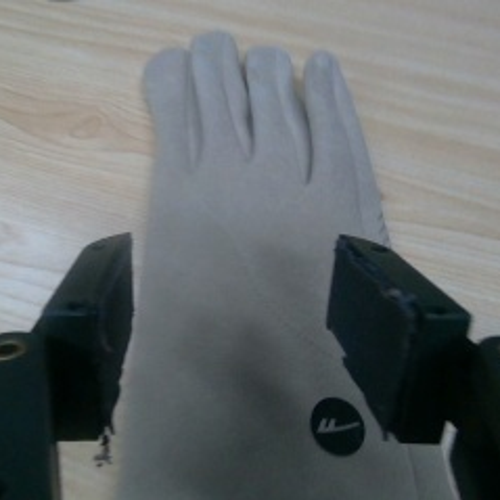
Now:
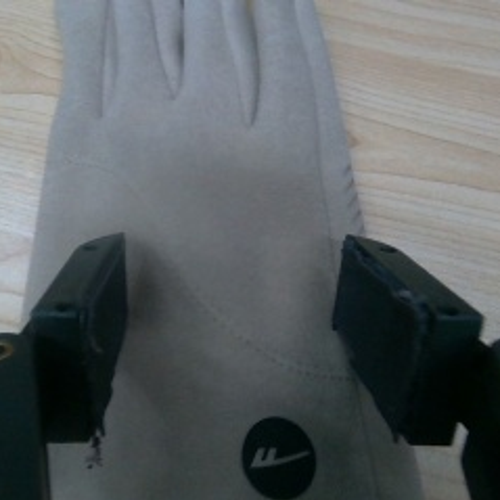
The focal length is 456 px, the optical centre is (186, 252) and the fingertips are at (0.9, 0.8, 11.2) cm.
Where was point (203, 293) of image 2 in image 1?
[277, 305]
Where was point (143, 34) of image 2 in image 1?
[221, 111]
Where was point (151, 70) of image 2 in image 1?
[229, 139]
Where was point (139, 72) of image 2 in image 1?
[220, 140]
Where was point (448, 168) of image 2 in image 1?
[456, 219]
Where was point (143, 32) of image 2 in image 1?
[221, 110]
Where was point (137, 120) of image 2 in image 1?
[220, 177]
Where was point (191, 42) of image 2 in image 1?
[258, 119]
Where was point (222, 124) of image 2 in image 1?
[286, 181]
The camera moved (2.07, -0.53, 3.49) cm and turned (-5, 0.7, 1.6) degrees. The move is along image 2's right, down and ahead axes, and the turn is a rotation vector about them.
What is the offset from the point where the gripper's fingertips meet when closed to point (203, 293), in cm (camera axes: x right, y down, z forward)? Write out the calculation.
Match in image 1: (277, 305)
Lens distortion: small
Without the rotation = (277, 305) rotated by (5, -0.7, -1.6) degrees = (272, 262)
Disparity in x = 272 - 203 = 69 px
Pixels from centre = 272 - 186 = 86 px
Depth = (focal length · move right - pixels from centre · move ahead) / disparity = (456 · 2.07 - 86 · 3.49) / 69 = (943.92 - 300.14) / 69 = 643.78 / 69 = 9.3 cm
Right of the camera = (x - centre x) · depth / focal length = (203 - 186) · 9.3 / 456 = 0.3 cm
Down from the camera = (y - centre y) · depth / focal length = (293 - 252) · 9.3 / 456 = 0.8 cm
From the fingertips = (right, down, depth) - fingertips = (0.3, 0.8, 9.3) - (0.9, 0.8, 11.2) = (-0.6, 0.0, -1.9) cm
Between the fingers? yes
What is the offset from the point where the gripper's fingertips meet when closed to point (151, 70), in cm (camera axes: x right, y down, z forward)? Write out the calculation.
Match in image 1: (229, 139)
Lens distortion: small
Without the rotation = (229, 139) rotated by (5, -0.7, -1.6) degrees = (221, 95)
Disparity in x = 221 - 151 = 70 px
Pixels from centre = 221 - 186 = 35 px
Depth = (focal length · move right - pixels from centre · move ahead) / disparity = (456 · 2.07 - 35 · 3.49) / 70 = (943.92 - 122.15) / 70 = 821.77 / 70 = 11.7 cm
Right of the camera = (x - centre x) · depth / focal length = (151 - 186) · 11.7 / 456 = -0.9 cm
Down from the camera = (y - centre y) · depth / focal length = (70 - 252) · 11.7 / 456 = -4.7 cm
From the fingertips = (right, down, depth) - fingertips = (-0.9, -4.7, 11.7) - (0.9, 0.8, 11.2) = (-1.8, -5.5, 0.5) cm
Between the fingers? no
